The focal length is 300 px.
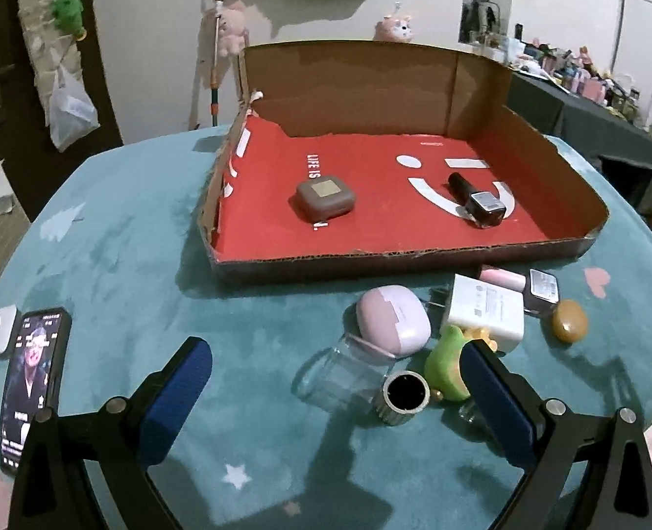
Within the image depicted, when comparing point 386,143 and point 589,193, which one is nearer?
point 589,193

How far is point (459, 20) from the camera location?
1010mm

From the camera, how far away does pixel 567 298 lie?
0.211m

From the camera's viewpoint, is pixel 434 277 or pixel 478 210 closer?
pixel 434 277

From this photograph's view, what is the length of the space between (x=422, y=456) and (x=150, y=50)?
1.616 m

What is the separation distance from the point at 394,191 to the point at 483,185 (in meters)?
0.125

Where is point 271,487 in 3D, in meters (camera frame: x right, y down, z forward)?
(-0.031, 0.123, 0.133)

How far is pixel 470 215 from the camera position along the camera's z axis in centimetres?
28.0

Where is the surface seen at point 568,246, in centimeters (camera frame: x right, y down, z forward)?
(22.0, -1.5, 21.0)

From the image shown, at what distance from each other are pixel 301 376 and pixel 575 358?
21.5cm

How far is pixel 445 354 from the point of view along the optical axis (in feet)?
0.515

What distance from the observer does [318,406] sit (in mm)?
167

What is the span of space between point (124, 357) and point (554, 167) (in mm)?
454

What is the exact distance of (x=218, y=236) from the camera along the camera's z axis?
0.215 meters

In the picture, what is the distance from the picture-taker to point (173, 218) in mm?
285

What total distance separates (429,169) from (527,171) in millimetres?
133

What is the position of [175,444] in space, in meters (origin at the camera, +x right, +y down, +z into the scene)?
(-0.092, 0.110, 0.145)

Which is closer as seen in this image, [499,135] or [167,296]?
[167,296]

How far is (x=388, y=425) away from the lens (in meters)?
0.158

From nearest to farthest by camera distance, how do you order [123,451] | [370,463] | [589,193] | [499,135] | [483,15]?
1. [123,451]
2. [370,463]
3. [589,193]
4. [499,135]
5. [483,15]

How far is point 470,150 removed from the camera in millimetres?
382

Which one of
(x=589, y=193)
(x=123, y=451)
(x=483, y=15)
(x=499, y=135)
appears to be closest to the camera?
(x=123, y=451)

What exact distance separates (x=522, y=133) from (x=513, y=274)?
22.5 centimetres
